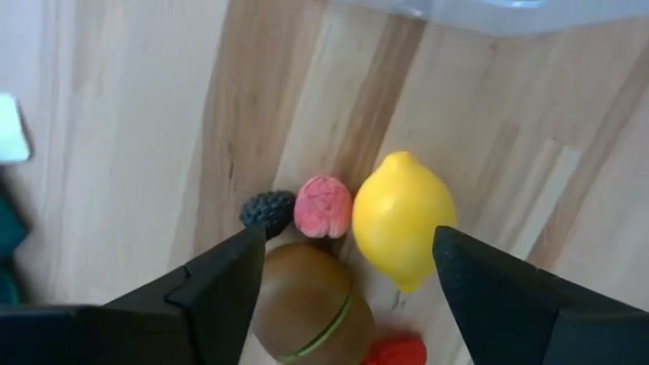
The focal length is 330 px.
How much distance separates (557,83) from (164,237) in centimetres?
21.0

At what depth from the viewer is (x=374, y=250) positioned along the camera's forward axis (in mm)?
141

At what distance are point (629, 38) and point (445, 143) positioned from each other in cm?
8.5

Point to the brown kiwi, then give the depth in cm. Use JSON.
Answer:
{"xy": [308, 303], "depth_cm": 13.7}

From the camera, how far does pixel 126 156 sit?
172mm

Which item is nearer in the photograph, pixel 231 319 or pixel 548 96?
pixel 231 319

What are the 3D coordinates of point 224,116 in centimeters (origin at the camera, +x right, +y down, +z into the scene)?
(-5.1, -3.4, 16.2)

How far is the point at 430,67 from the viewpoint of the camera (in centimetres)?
14.7

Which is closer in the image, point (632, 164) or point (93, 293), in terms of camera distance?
point (632, 164)

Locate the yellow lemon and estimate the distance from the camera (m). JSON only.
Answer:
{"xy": [402, 219], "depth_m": 0.129}

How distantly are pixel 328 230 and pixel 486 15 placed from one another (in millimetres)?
117

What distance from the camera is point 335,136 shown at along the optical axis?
15.9 centimetres

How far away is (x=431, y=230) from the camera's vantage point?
0.130 metres

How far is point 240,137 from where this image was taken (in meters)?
0.164

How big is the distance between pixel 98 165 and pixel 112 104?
3.4 cm

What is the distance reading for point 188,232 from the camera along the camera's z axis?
18.0 centimetres

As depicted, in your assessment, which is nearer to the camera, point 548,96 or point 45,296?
point 548,96

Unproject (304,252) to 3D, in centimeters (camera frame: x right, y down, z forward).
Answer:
(-1.0, 3.1, 14.9)

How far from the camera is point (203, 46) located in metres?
0.154
